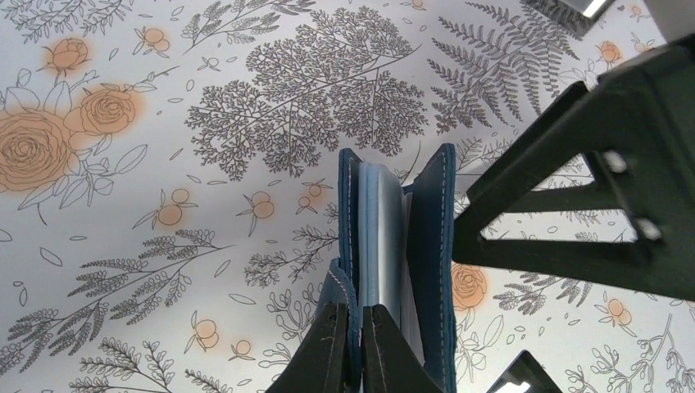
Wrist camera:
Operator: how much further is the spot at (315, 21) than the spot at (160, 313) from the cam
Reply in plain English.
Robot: It's 59 mm deeper.
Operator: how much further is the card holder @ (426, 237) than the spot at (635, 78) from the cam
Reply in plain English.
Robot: It's 46 mm deeper.
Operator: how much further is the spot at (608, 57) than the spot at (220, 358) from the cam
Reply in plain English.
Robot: It's 103 mm deeper.
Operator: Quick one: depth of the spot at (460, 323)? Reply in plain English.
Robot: It's roughly 199 mm from the lens.
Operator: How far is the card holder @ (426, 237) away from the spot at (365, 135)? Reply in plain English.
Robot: approx 98 mm
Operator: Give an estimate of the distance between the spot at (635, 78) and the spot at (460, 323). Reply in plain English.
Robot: My estimate is 150 mm.
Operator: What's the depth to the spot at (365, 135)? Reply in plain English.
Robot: The camera is 216 mm from the spot at (365, 135).
